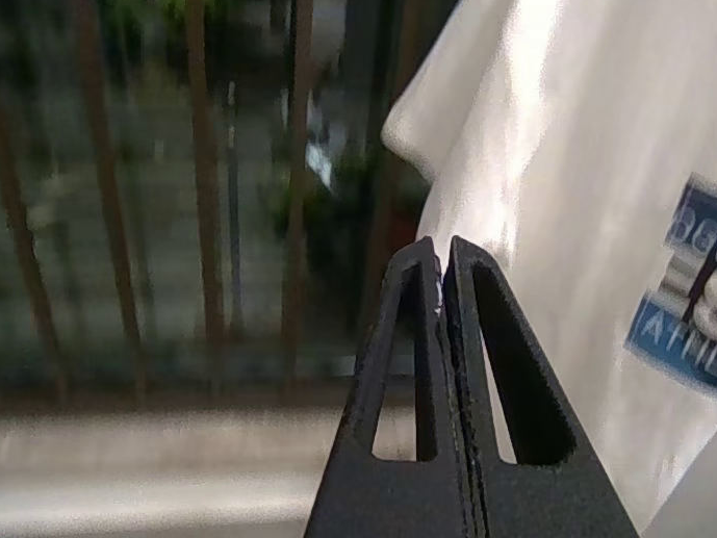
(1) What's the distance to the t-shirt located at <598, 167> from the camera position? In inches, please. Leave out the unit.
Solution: 19.8
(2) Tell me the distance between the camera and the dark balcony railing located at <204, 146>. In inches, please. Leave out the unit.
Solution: 37.5
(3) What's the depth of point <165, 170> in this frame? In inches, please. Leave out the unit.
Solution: 38.3
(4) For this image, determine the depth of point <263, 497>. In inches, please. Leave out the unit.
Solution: 53.2
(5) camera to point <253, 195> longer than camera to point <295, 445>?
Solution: No
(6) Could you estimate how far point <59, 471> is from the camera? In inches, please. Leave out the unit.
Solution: 45.9
